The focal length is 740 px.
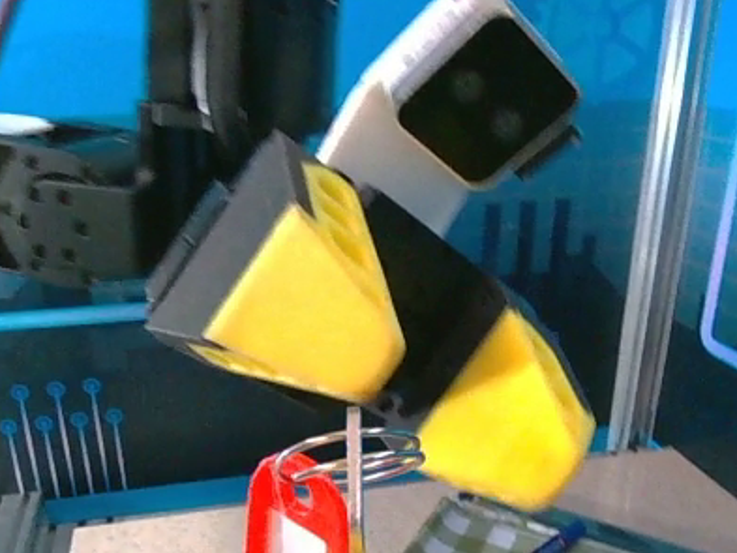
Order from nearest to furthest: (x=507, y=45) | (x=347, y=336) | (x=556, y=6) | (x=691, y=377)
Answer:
(x=347, y=336), (x=507, y=45), (x=556, y=6), (x=691, y=377)

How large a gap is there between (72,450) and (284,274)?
0.737 m

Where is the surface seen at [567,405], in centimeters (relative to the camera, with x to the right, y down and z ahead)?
(5.5, 3.6, 20.3)

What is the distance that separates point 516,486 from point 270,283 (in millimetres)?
89

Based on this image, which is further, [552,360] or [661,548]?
[661,548]

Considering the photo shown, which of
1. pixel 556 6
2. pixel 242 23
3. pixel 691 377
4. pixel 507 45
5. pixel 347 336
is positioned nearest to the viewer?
pixel 347 336

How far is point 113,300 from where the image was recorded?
0.753 meters

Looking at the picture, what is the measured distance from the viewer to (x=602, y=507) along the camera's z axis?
0.777 metres

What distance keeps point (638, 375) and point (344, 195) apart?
0.829 m

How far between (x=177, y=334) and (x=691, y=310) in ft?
2.678

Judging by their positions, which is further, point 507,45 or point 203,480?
point 203,480

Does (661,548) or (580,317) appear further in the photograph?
(580,317)

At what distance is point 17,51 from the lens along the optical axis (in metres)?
0.670

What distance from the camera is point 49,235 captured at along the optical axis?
0.289 m

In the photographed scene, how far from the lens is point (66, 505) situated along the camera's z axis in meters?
0.792

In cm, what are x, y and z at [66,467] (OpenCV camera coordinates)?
(-33.7, 21.3, 79.3)

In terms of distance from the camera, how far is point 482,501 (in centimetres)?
76.4

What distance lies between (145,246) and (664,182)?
28.25 inches

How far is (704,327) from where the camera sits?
2.771 feet

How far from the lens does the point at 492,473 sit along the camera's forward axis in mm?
196

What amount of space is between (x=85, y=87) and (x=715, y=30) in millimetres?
648

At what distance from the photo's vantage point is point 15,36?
0.666 metres

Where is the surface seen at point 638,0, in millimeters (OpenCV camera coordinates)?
(287, -292, 812)
